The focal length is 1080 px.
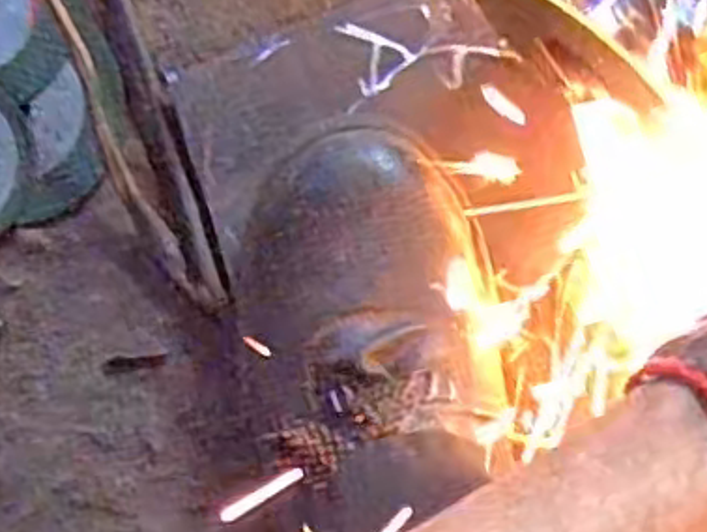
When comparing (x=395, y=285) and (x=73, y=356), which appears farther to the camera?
(x=73, y=356)

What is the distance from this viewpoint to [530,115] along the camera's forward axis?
46.4 centimetres

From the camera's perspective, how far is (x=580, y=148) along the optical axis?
467 millimetres

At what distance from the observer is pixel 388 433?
395 millimetres

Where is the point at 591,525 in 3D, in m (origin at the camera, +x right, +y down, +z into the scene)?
(0.053, 0.058, 0.251)

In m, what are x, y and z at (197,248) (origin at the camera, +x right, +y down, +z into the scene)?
(-0.070, -0.008, 0.481)

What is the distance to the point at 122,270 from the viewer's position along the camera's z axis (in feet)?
1.613

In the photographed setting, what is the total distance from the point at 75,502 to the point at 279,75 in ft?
0.723

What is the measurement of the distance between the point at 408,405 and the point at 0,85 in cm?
25.1

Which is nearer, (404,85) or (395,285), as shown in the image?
(395,285)

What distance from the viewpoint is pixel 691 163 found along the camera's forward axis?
18.36 inches

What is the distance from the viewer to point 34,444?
0.500 m

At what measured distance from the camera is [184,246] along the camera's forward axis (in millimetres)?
484

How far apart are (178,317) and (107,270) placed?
0.040m

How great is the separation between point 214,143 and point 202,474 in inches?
5.99

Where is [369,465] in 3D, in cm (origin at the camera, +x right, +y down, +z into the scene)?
(0.5, 7.0, 38.5)

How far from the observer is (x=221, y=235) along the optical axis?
479 mm

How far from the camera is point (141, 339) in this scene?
49.4 cm

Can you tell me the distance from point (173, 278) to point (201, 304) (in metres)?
0.018
